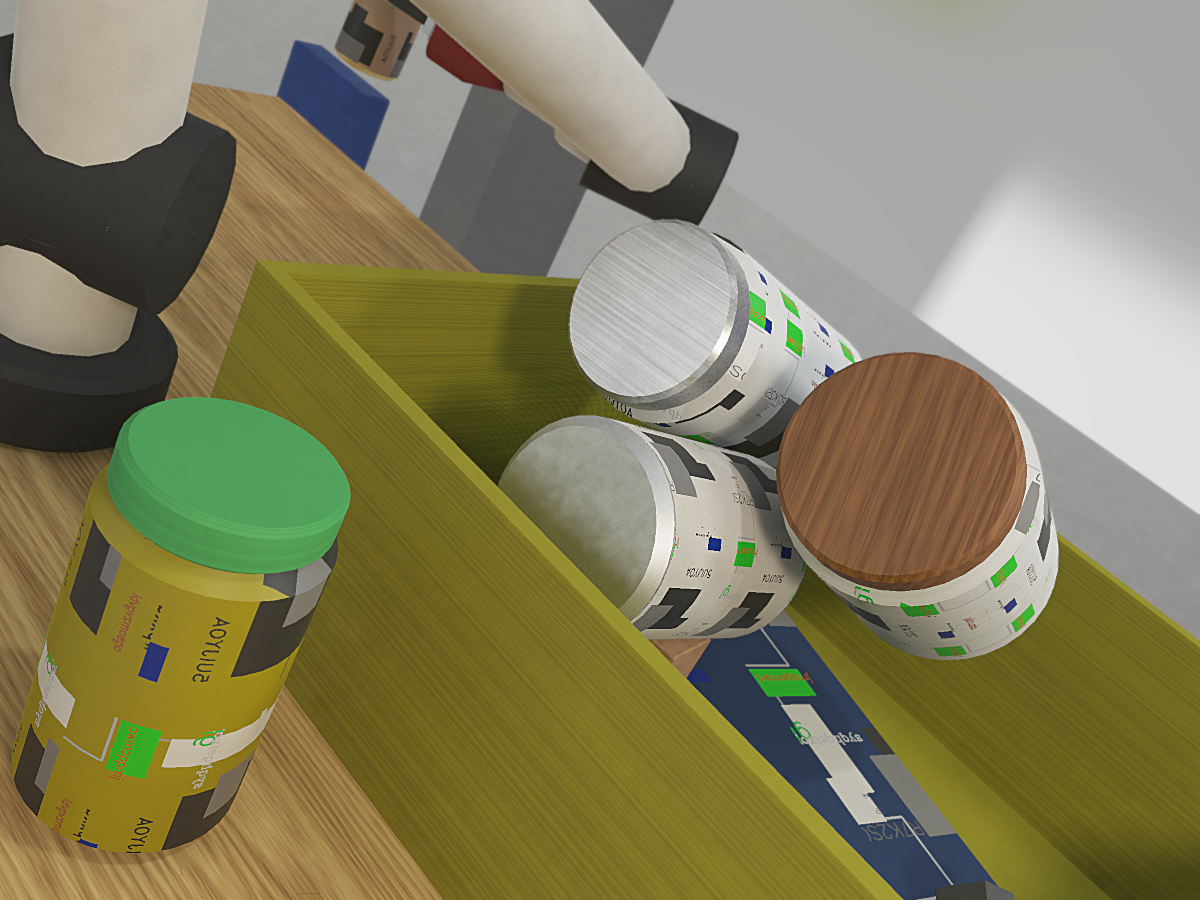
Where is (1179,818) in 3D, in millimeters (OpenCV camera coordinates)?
(248, 158, 512)

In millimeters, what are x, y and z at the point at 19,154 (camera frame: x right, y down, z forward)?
(-206, -105, 426)

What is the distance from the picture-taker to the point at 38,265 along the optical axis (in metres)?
0.45

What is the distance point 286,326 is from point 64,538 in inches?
4.71

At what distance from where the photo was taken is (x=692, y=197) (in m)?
0.80

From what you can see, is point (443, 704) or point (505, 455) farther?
point (505, 455)

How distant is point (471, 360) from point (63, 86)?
0.19 metres

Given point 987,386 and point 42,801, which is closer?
point 42,801

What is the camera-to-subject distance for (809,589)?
62.2 centimetres

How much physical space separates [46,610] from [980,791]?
16.15 inches

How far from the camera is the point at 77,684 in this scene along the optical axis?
1.022 ft

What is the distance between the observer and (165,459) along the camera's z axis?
0.977 feet

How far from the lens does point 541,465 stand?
0.40 meters

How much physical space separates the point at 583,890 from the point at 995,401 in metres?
0.20

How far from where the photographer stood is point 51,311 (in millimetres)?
461

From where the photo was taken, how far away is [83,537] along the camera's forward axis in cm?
30.4
